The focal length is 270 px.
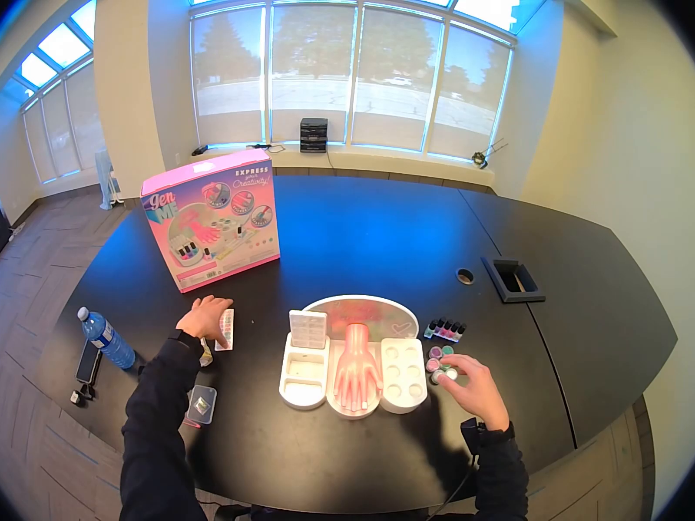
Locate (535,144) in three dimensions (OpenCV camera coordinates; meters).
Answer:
(1.795, -1.102, 1.897)

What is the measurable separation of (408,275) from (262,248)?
0.440 metres

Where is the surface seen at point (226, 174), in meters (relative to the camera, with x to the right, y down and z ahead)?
(-0.260, -0.187, 0.518)

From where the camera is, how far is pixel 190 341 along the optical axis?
0.394 meters

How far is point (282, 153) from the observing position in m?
2.395

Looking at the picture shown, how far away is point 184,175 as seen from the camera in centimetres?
47.1

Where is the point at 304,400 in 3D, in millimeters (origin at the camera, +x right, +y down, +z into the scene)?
(-80, 265, 452)

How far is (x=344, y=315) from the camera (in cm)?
59.0

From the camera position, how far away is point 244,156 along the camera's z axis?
542 millimetres

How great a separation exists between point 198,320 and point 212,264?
235 millimetres

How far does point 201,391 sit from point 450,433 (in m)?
0.526

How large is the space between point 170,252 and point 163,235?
0.056 m

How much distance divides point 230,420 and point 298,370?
0.183 metres

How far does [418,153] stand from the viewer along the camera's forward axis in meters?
2.742

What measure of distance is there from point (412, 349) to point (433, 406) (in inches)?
5.44

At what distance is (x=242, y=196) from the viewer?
0.569 m

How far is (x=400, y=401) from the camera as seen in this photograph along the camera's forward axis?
1.468 ft

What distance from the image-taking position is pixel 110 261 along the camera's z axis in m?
0.687
